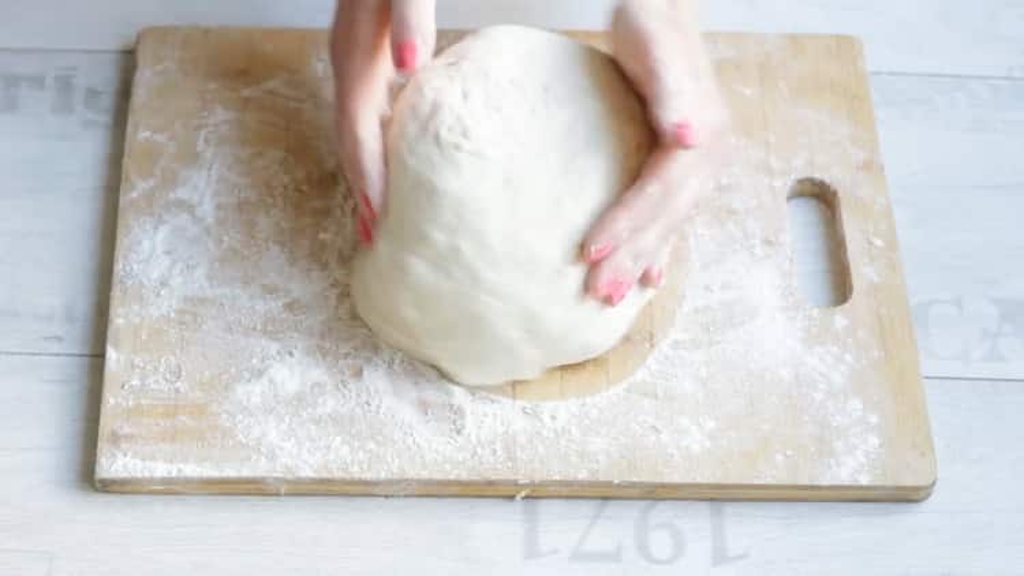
**Looking at the picture, what's the actual width of the ball of dough at pixel (503, 206)? Report lengths in centimetres. Answer in JSON.**
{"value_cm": 18.0}

**Let me know the length of the wooden cutting board. Report lengths in centimetres. Answer in JSON.**
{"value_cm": 42.7}

**Any idea how wide the wooden board handle hole is? Report lengths in centimetres. Answer in JSON.**
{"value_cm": 3.2}

**Camera distance of the wooden board handle hole? Report lengths in centimetres. Answer in JSON.**
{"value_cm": 110.7}

